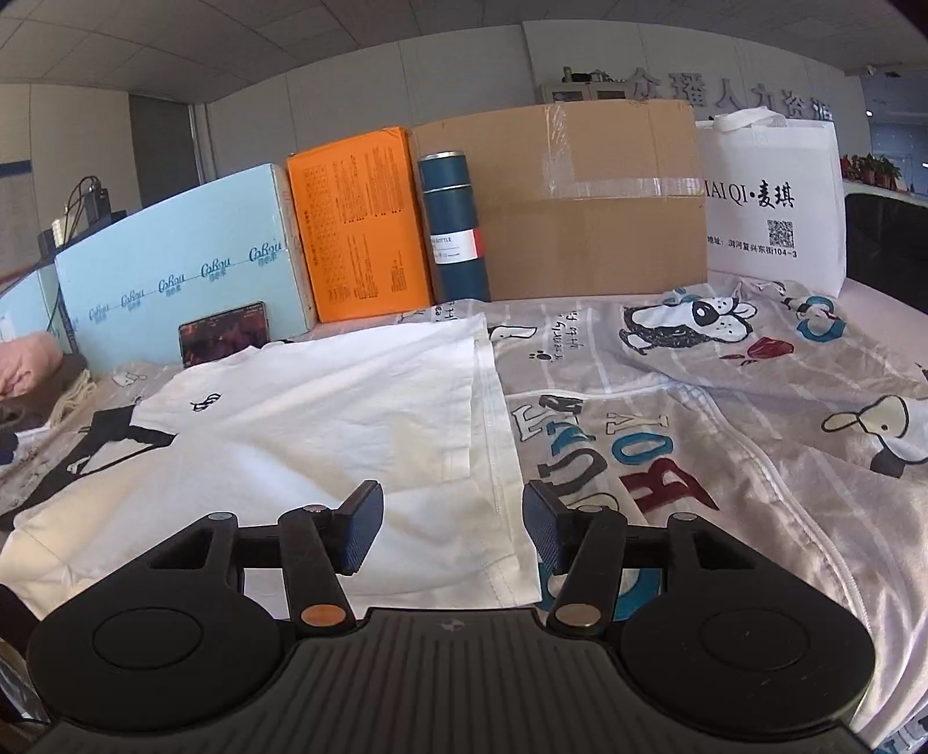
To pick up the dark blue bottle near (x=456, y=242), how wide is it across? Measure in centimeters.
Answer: 6.2 cm.
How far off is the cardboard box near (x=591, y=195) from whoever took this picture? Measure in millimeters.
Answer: 521 mm.
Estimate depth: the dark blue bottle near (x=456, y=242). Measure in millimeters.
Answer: 524 mm.
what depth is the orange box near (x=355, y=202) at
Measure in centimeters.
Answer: 59.8 cm.
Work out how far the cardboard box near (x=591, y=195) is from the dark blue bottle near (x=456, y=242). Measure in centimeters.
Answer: 19.8 cm.
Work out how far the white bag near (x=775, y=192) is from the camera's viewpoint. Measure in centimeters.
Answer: 44.3 cm.
